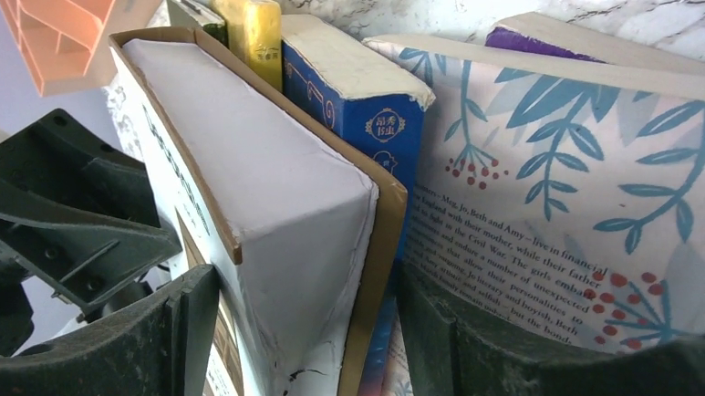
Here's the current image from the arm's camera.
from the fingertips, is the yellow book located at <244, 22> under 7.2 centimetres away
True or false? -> false
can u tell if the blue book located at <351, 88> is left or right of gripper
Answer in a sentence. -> Relative to the gripper, the blue book located at <351, 88> is on the right.
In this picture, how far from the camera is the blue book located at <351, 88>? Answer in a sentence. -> Relative to the camera, the blue book located at <351, 88> sits at a depth of 11.4 centimetres.
